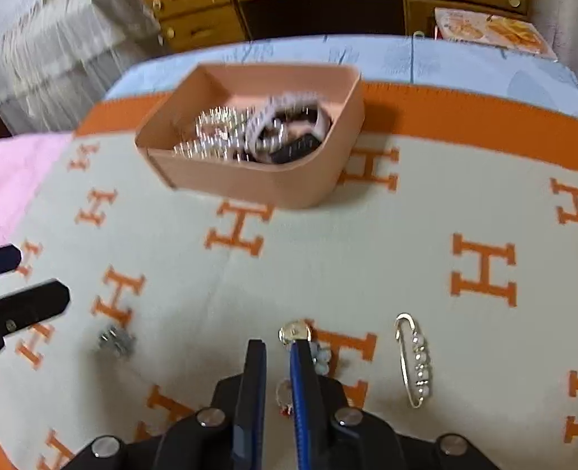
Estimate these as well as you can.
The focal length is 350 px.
Input: Give the depth of pixel <396, 197> relative to the camera.
Output: around 23.5cm
Input: what depth is pixel <502, 245> at
Output: around 19.7cm
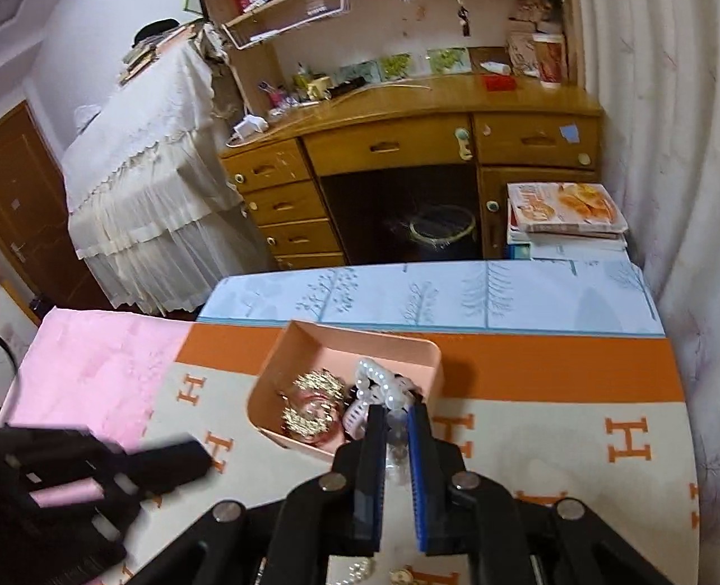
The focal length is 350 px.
Input: Give the depth of pixel <664, 504> relative to the camera.
Output: around 16.0cm
Input: what depth is pixel <282, 161> at
Output: around 103.0cm
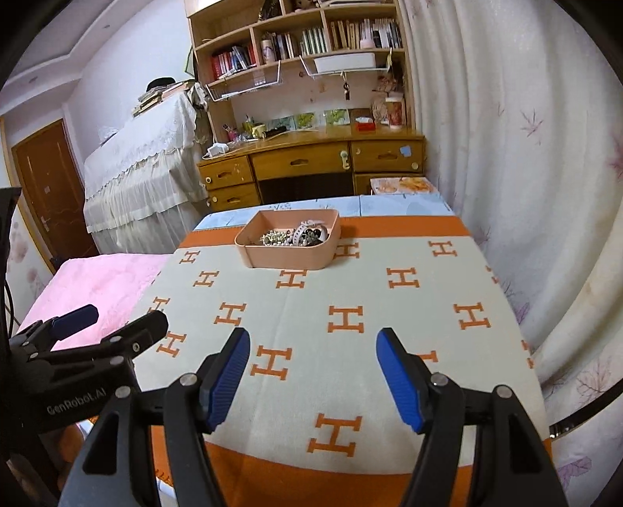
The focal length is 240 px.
Input: Give the depth of pixel <300, 106> relative to the camera.
Output: around 138.9cm
Input: what depth is pixel <135, 246> at
Output: around 149.0cm
